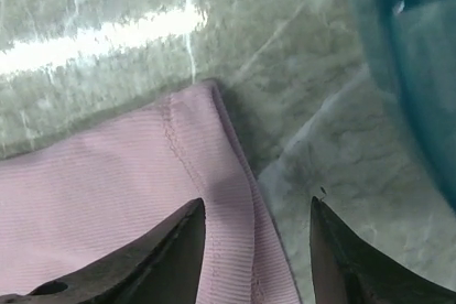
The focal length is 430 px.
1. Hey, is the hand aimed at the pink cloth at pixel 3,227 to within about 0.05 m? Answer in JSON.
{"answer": false}
